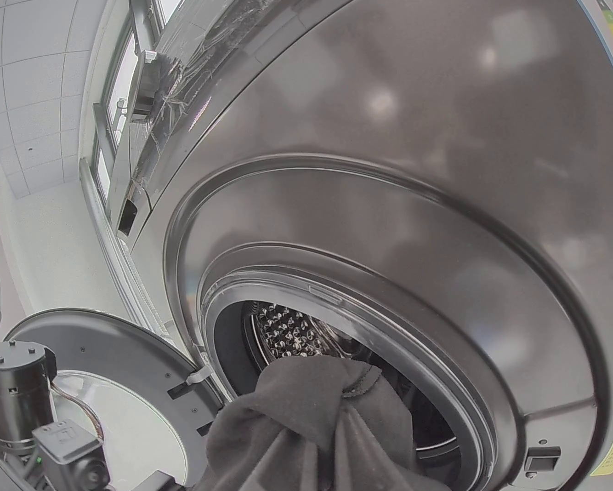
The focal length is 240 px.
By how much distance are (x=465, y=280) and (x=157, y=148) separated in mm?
224

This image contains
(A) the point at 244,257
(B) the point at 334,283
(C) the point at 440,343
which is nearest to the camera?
(C) the point at 440,343

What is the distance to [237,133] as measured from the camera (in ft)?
0.40

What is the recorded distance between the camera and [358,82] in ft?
0.26

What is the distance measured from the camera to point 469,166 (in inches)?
2.64

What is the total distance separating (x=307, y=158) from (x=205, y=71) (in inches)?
3.33

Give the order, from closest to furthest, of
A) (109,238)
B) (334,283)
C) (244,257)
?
(334,283) < (244,257) < (109,238)

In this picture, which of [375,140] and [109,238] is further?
[109,238]

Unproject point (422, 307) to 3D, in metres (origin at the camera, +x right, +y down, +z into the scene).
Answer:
(0.055, 0.029, 0.103)

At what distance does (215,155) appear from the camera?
0.14 meters

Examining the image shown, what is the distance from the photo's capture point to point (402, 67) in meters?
0.07

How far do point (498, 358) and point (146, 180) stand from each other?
294 mm

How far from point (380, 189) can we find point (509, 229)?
0.05m

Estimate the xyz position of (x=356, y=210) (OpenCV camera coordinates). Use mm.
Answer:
(22, -16, 104)

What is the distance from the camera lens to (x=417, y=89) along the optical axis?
0.225 ft

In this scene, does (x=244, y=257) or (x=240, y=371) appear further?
(x=240, y=371)

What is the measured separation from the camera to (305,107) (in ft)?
0.31

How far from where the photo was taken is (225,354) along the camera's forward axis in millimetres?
276

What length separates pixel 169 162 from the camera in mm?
170

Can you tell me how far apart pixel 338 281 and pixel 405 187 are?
0.06 m

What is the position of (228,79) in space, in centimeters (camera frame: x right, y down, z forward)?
(-4.2, -8.9, 11.1)

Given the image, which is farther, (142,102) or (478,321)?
(142,102)

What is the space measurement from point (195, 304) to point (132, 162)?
17.0 cm
